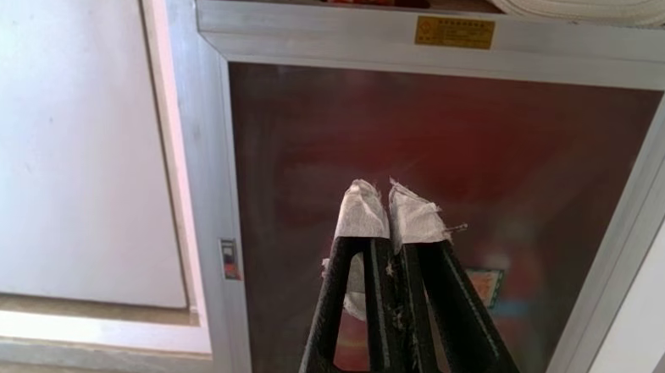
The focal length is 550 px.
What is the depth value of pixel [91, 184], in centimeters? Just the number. 110.9
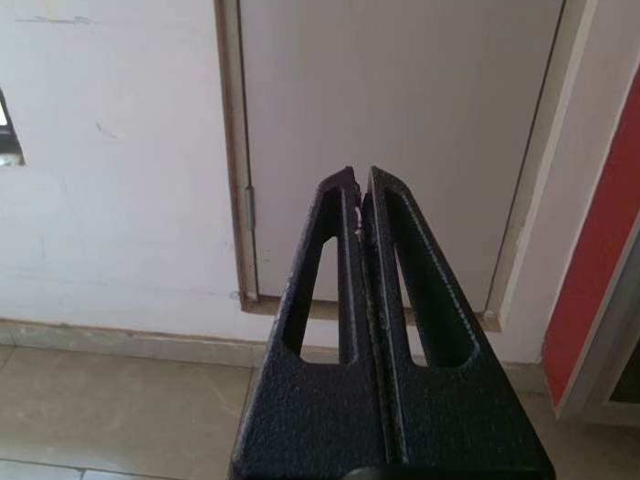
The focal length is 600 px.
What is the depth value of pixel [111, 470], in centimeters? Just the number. 128.8
